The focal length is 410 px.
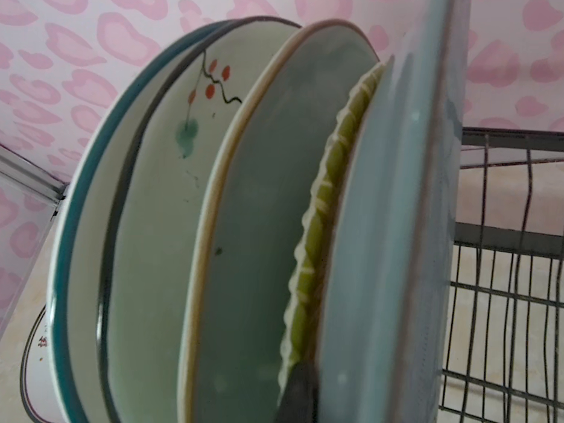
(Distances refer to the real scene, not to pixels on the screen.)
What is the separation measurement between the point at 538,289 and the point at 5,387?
71.8 cm

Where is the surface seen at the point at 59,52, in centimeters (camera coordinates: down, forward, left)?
(-17.9, 50.0, 26.1)

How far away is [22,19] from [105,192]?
1.486ft

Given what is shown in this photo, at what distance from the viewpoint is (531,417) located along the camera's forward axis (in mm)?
369

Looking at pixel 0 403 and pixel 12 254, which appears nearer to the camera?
pixel 0 403

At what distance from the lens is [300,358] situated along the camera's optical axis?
0.094 m

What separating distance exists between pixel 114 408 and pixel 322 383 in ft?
0.231

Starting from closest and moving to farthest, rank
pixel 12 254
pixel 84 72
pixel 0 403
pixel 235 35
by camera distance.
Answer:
pixel 235 35, pixel 84 72, pixel 0 403, pixel 12 254

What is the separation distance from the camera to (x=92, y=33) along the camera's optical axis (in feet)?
1.514

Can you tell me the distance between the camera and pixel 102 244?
12.4cm

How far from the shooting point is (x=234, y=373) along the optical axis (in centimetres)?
11.7

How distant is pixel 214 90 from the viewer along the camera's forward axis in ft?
0.493

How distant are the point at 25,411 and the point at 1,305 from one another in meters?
0.231

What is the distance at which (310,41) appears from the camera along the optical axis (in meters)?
0.138

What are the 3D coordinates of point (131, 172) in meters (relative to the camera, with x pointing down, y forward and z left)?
(-0.011, 0.124, 0.043)

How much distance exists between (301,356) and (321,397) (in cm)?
1.3

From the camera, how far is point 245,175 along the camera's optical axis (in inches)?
4.62

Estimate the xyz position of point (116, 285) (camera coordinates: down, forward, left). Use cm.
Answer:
(1.8, 12.1, 4.4)

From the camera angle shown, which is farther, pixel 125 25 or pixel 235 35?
pixel 125 25

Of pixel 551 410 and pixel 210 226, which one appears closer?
pixel 210 226

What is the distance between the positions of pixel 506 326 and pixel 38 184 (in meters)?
0.796

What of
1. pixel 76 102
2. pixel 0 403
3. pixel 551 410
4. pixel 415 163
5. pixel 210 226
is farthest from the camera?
pixel 0 403

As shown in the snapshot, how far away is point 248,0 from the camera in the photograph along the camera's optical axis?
1.238ft
